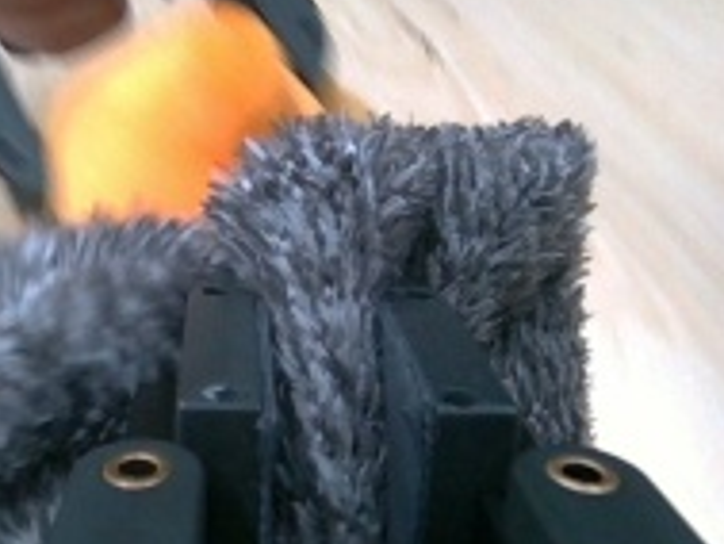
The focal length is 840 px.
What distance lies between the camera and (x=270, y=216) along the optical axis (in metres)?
0.094

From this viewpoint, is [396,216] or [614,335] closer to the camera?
[396,216]

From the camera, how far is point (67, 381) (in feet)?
0.261

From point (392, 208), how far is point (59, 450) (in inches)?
1.73

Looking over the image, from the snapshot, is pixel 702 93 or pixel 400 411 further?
pixel 702 93

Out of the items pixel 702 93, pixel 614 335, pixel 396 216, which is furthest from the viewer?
pixel 702 93

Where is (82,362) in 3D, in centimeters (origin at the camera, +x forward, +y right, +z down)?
(8.1, -2.8, 0.9)

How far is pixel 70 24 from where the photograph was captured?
225 mm

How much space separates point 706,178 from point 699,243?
0.038m

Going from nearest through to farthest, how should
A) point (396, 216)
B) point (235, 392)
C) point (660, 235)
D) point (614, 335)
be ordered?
point (235, 392), point (396, 216), point (614, 335), point (660, 235)

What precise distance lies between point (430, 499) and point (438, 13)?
0.384 m

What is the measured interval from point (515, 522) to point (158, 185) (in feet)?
0.225

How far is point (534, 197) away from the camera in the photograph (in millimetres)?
94

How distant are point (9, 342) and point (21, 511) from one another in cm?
1.7

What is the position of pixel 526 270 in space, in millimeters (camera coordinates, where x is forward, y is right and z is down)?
(96, 18, 0)

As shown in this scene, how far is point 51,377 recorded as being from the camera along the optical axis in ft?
0.259

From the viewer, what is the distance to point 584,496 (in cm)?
6.9

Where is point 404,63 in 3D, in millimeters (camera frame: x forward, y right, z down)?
(391, 18, -96)

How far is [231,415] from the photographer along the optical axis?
0.223 feet

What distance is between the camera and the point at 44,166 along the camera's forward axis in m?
0.128

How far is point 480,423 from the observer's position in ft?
0.236

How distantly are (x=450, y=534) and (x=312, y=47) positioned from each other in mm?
105

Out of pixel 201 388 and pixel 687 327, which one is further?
pixel 687 327
